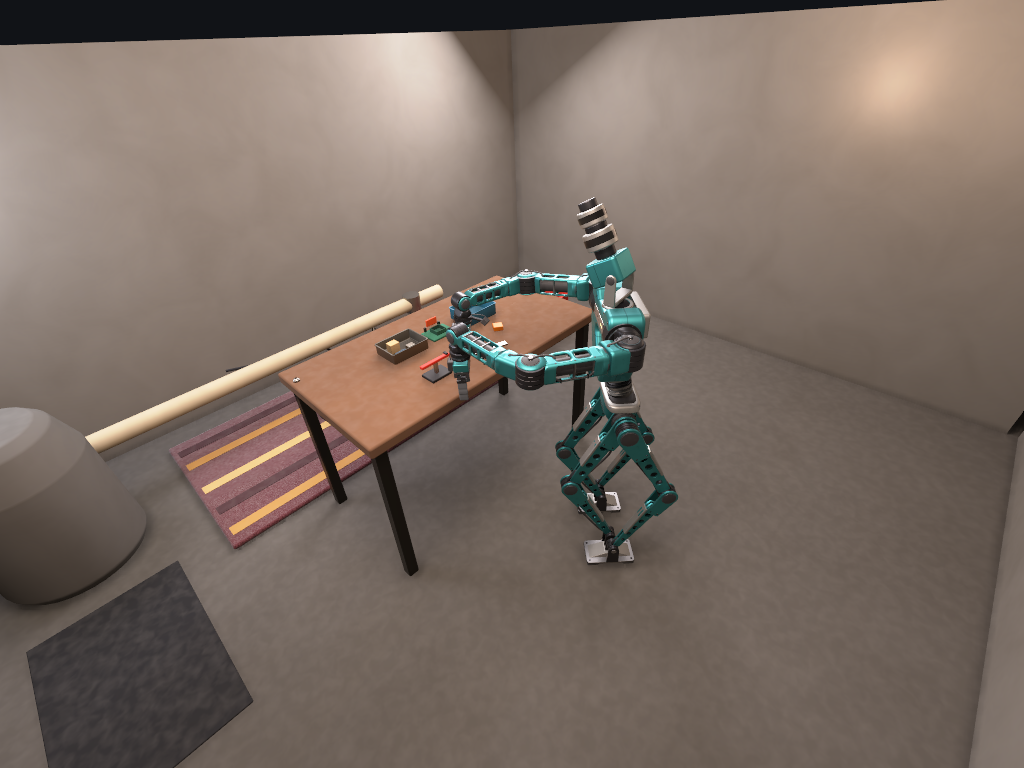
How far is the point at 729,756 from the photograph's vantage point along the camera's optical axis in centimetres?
151.6

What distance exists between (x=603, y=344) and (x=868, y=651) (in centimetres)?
157.7

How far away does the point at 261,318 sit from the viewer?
307.9cm

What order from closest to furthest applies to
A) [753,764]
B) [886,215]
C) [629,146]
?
[753,764]
[886,215]
[629,146]

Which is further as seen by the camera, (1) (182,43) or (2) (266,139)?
(2) (266,139)

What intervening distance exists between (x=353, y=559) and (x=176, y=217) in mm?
2050

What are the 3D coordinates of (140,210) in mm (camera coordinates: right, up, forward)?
(-1905, 890, 2426)

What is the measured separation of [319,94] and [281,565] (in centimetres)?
264.2

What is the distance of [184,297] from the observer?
2.72 m

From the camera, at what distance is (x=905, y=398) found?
9.507 ft

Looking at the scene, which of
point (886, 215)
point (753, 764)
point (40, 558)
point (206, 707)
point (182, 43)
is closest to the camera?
point (753, 764)

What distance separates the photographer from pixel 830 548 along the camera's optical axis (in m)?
2.10

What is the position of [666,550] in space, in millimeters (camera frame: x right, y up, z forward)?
(695, -749, 2129)

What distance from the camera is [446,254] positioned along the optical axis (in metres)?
4.00

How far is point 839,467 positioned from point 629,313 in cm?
183.3

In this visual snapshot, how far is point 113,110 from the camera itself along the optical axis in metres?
2.21

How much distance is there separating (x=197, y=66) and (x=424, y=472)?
92.80 inches

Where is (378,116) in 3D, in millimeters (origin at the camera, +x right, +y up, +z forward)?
(-883, 1770, 3131)

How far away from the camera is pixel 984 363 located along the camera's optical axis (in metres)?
2.56

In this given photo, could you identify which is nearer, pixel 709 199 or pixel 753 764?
pixel 753 764

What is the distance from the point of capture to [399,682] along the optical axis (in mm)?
1731

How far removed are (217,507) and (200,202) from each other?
165.0cm

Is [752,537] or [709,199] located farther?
[709,199]
